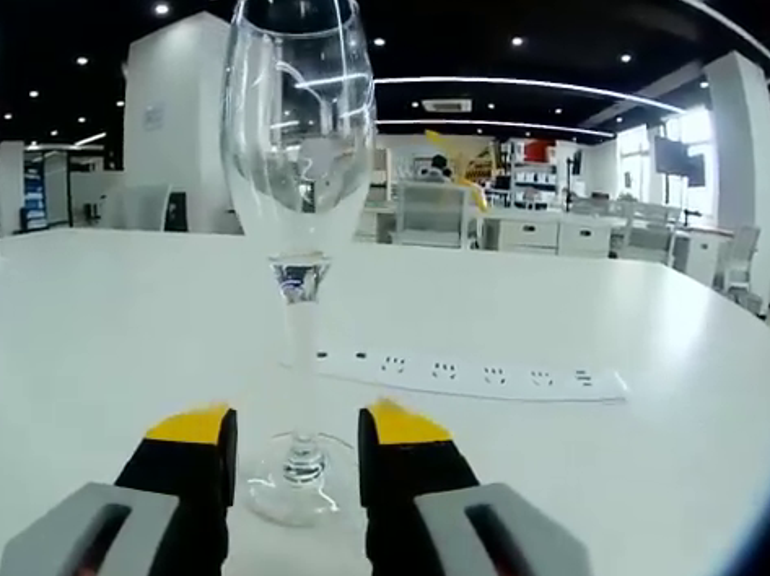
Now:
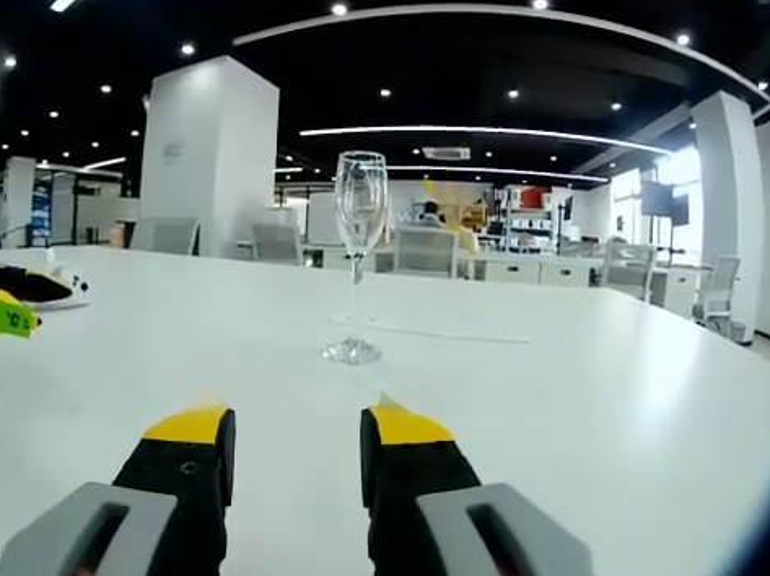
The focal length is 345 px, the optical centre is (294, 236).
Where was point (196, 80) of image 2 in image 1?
[173, 41]
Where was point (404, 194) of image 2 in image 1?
[404, 148]
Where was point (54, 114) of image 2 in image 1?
[34, 94]
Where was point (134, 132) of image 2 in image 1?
[119, 103]
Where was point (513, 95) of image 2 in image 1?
[517, 43]
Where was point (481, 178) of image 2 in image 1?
[482, 131]
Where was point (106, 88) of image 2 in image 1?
[82, 60]
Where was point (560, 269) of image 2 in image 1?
[580, 229]
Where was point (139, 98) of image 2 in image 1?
[117, 66]
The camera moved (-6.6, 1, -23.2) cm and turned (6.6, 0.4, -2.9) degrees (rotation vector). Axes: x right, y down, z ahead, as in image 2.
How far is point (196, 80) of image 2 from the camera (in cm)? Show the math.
Same point in image 1: (173, 41)
Lens distortion: too large to triangulate
Depth ≈ 245.0 cm
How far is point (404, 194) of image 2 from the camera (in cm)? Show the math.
Same point in image 1: (404, 148)
Lens distortion: small
With the camera's turn undone = (404, 148) rotated by (-6.6, -0.4, 2.9) degrees = (402, 195)
Parallax in x = 402 - 404 = -2 px, too small to triangulate
Depth ≈ 471.3 cm
